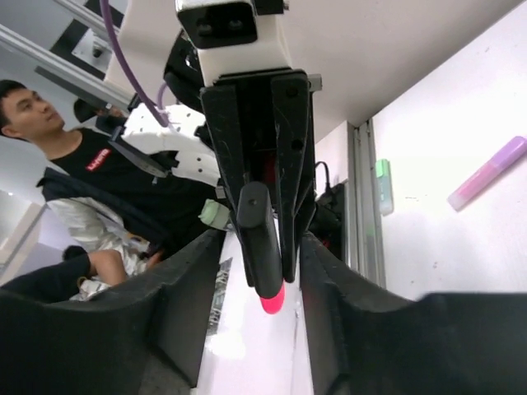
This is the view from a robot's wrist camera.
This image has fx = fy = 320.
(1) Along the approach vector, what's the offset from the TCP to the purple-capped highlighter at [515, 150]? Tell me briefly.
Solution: It's 22.2 centimetres.
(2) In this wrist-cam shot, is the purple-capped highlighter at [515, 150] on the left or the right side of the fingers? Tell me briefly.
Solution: The answer is right.
